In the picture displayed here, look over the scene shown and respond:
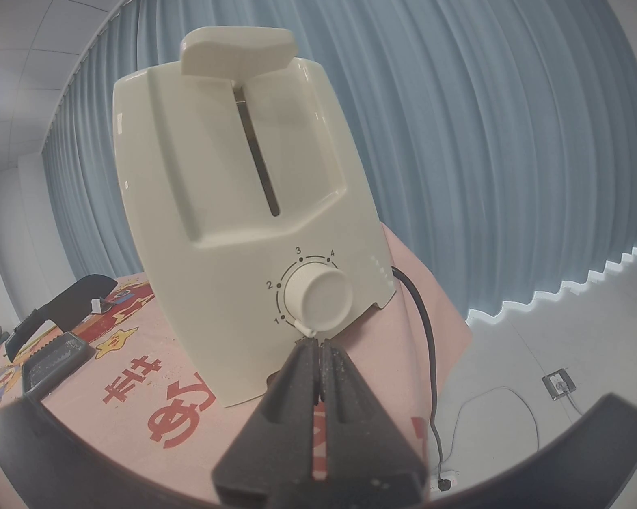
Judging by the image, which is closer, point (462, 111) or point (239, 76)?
point (239, 76)

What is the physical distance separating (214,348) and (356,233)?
9.0 cm

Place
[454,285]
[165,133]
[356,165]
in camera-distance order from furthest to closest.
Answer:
[454,285], [356,165], [165,133]

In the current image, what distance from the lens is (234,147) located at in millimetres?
80

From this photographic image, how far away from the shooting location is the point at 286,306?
0.302 feet

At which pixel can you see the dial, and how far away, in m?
(317,299), 0.087 m

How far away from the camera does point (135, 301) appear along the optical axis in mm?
301

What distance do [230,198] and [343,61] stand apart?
91.8 cm

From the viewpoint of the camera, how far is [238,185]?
0.272ft

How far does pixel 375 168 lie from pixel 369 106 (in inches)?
9.85

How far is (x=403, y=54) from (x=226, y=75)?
912 millimetres

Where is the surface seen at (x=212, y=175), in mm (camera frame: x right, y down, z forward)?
(-43, -31, 75)

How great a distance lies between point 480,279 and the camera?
2.836 ft

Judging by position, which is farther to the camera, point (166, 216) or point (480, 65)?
point (480, 65)

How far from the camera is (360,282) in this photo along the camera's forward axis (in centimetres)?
11.6

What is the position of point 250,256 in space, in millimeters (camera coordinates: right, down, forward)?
(-27, 1, 82)

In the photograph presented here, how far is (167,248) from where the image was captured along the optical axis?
2.69 inches

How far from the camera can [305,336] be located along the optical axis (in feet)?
0.319
